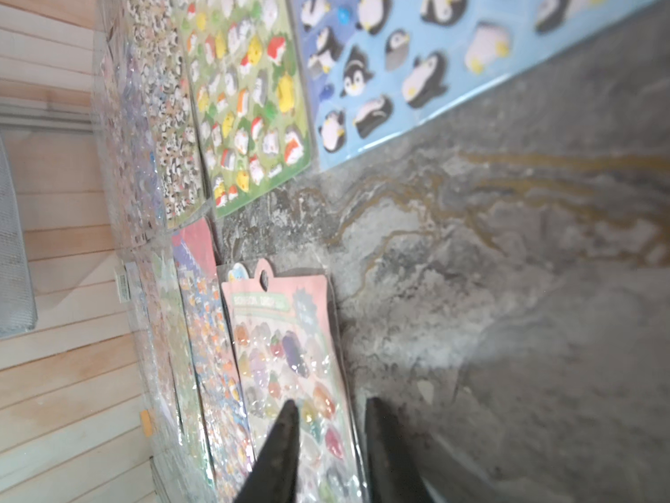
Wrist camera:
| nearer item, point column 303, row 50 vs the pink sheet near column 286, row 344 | Point column 303, row 50. |
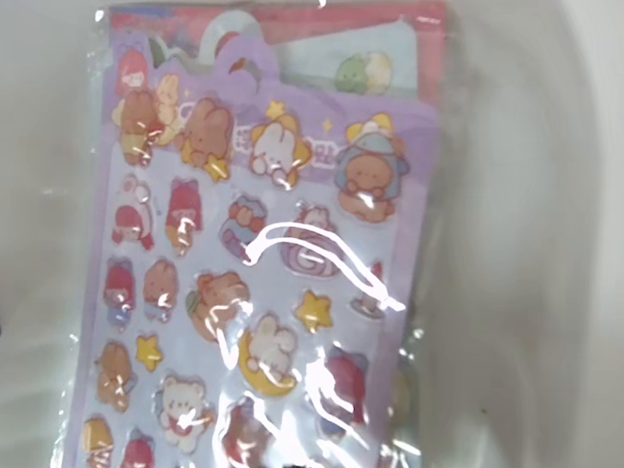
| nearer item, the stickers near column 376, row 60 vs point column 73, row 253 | The stickers near column 376, row 60. |
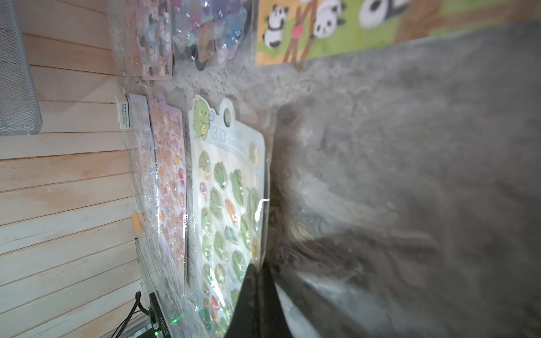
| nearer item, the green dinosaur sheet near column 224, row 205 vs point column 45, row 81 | The green dinosaur sheet near column 224, row 205. |
